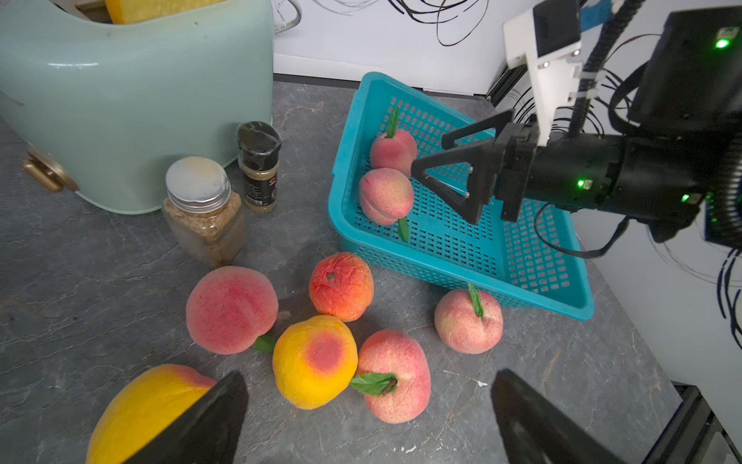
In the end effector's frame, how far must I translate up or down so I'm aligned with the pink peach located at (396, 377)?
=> Move 13.6 cm down.
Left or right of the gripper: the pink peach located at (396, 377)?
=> Looks like right.
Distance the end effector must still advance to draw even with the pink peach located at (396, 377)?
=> About 10.0 cm along the axis.
